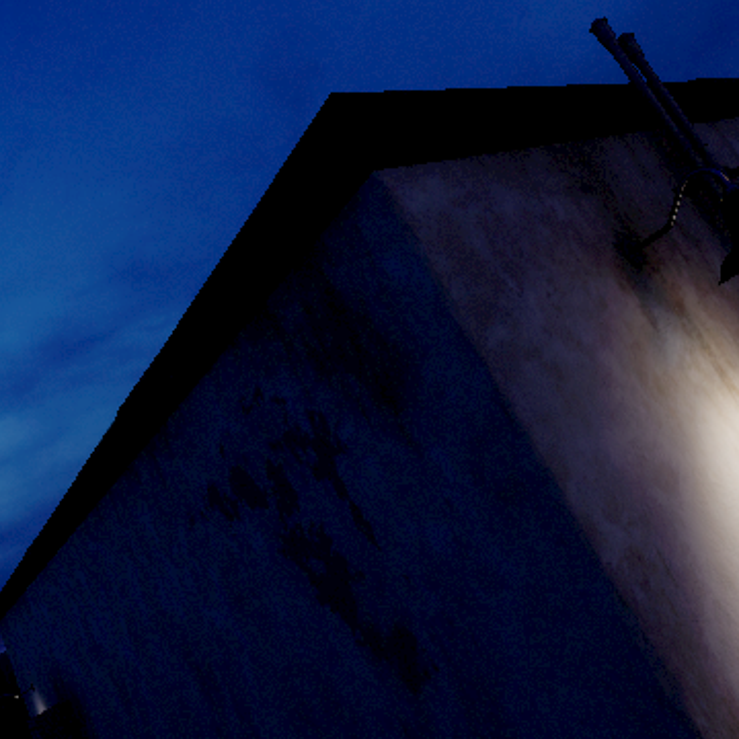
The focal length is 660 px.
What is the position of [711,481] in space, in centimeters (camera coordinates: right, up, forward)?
(126, -40, 240)

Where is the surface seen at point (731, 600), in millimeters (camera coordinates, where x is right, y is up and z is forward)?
(1202, -747, 2201)

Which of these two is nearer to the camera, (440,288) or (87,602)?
(440,288)

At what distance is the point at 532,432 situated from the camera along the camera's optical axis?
205 cm

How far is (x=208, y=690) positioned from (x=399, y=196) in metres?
4.16

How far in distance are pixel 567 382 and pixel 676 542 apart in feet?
2.02

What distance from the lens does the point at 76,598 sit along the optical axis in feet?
24.5

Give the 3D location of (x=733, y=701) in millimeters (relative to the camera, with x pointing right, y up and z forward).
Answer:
(1094, -971, 2034)

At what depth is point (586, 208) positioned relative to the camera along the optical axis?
8.92 ft

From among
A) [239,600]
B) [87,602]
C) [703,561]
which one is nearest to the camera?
[703,561]

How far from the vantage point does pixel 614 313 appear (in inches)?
99.0

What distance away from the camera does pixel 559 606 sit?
216 cm

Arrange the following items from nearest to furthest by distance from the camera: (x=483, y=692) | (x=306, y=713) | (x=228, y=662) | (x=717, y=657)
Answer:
(x=717, y=657)
(x=483, y=692)
(x=306, y=713)
(x=228, y=662)

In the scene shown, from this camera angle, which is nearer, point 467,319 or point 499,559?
point 467,319

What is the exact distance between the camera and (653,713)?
2.01 metres

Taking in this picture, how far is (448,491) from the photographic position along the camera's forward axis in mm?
2394

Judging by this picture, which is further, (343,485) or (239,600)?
(239,600)

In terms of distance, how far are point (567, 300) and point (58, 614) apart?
7.99 m

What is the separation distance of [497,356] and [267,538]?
1991 mm

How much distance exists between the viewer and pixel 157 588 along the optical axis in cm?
530

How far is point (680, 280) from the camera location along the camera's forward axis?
9.42 feet

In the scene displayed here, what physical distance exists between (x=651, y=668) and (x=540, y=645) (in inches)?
16.1

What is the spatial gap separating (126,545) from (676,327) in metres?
4.56
